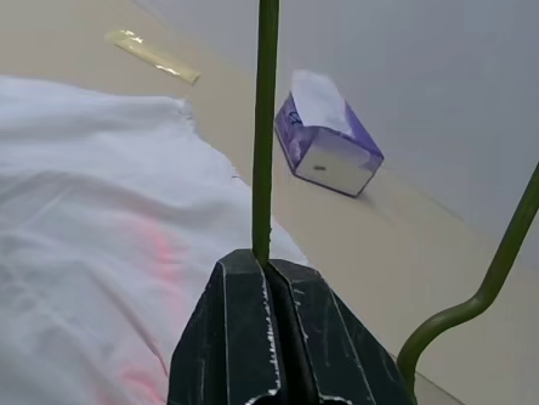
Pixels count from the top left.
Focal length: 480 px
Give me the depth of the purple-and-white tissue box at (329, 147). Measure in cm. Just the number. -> 52.1
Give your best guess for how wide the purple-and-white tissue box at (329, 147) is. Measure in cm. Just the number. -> 13.9
